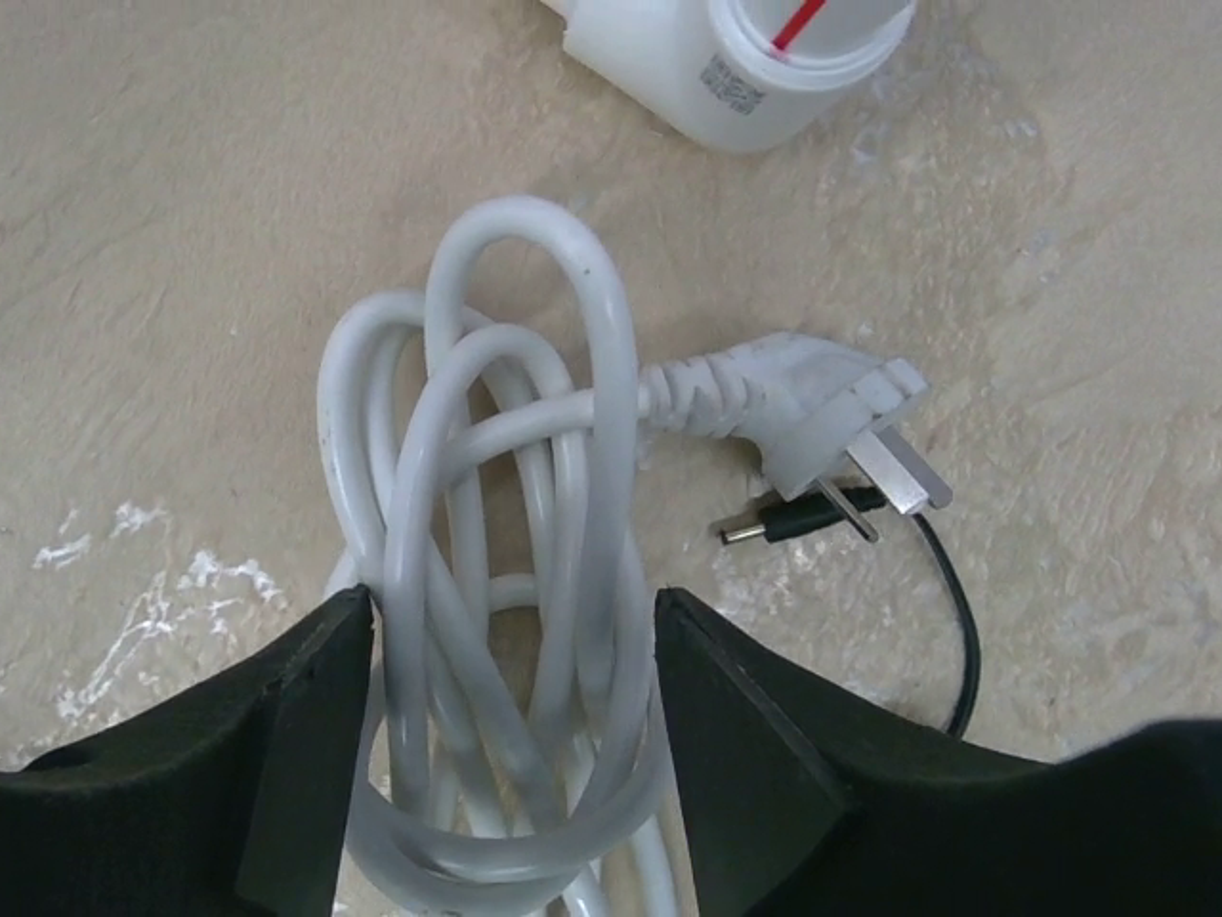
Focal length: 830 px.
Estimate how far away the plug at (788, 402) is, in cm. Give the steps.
True span ≈ 5.4 cm
Edge pixels: (694, 357), (939, 474)
Apparent span = √((939 − 694)² + (474 − 357)²) = 272 px
Distance from the camera = focal length × true span ÷ apparent span = 830 × 5.4 ÷ 272 = 16.5 cm
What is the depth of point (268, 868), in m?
0.088
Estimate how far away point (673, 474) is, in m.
0.179
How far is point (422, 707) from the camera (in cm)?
14.2
